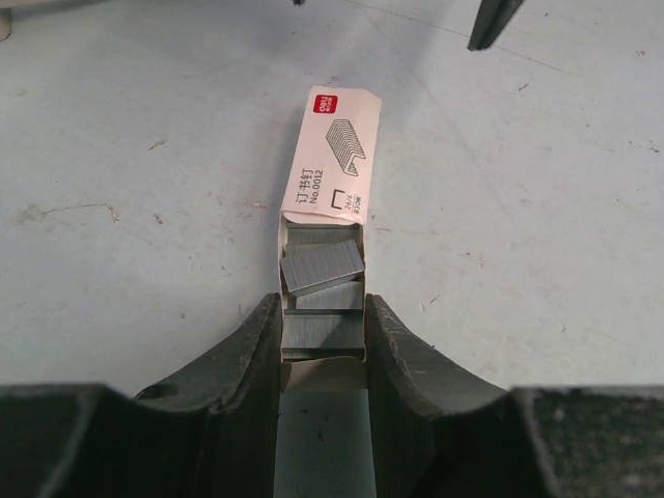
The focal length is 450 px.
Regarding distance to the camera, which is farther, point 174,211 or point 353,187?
point 174,211

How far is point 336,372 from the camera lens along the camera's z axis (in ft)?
0.445

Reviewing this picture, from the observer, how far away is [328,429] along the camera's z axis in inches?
5.42

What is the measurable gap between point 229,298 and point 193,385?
0.277 feet

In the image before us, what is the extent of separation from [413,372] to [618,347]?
10.5 centimetres

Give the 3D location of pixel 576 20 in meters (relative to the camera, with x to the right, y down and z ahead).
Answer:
(0.122, -0.114, 0.221)

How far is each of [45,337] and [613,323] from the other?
7.69 inches

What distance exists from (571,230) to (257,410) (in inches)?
5.54

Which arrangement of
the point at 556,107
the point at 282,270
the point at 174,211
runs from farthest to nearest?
the point at 556,107 > the point at 174,211 > the point at 282,270

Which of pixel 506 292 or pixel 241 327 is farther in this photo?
pixel 506 292

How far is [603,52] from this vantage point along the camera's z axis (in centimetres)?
21.1

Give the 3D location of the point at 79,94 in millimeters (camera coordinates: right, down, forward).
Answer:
(-116, -71, 203)

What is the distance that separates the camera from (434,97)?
0.199 m

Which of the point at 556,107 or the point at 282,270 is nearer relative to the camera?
the point at 282,270

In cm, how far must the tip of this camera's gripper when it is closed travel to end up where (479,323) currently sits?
5.3

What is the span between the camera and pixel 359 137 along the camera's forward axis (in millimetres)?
160

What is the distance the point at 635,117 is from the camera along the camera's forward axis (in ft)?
0.631

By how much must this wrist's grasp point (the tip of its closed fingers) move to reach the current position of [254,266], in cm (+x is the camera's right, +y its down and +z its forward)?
(-2.6, -1.2, 1.4)

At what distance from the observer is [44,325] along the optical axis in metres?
0.154

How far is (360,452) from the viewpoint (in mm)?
135

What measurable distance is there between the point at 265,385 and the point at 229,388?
0.017 m

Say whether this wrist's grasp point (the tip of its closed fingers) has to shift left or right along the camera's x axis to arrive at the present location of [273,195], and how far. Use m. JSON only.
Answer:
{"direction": "left", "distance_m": 0.021}

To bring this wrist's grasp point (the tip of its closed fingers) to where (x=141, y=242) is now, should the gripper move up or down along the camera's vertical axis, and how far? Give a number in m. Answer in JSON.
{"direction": "up", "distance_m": 0.021}

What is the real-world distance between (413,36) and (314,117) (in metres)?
0.091

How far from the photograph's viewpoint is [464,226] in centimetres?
16.9

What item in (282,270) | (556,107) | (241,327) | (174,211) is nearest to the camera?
(241,327)

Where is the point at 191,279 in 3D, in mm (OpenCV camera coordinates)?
(-51, 11, 161)
